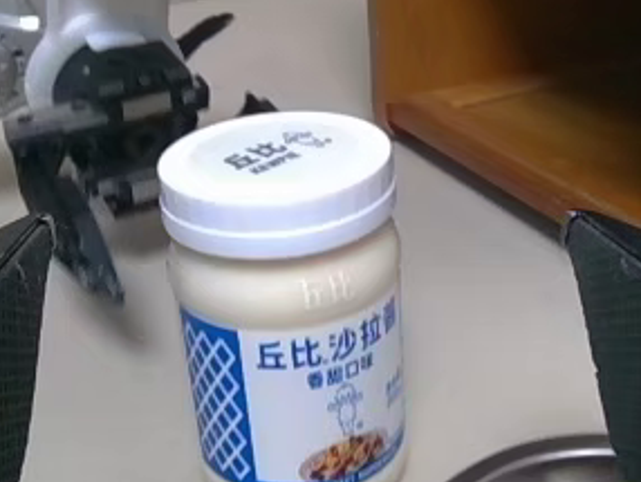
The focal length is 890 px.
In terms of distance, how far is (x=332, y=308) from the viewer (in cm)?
21.0

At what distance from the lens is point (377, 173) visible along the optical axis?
0.210 metres

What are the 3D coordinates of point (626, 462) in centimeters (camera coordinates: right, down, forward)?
(3.1, 2.3, 9.6)

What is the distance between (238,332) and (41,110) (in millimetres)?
156

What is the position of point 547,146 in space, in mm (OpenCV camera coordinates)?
(96, -40, 386)

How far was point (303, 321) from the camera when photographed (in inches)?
8.21

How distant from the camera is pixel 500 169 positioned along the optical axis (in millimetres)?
380

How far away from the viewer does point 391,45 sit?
1.411 feet

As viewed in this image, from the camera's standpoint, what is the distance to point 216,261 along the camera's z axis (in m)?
0.207

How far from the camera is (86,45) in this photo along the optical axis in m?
0.330

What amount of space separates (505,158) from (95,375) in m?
0.190

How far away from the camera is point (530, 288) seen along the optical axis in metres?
0.335

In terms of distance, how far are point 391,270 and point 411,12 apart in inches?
9.33

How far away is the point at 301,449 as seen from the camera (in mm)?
223

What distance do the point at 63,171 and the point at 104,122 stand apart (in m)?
0.027

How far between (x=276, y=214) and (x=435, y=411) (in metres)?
0.106

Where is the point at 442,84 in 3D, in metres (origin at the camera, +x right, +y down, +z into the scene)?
(0.060, -0.079, 0.448)

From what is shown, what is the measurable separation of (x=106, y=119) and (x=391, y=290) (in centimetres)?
14.0
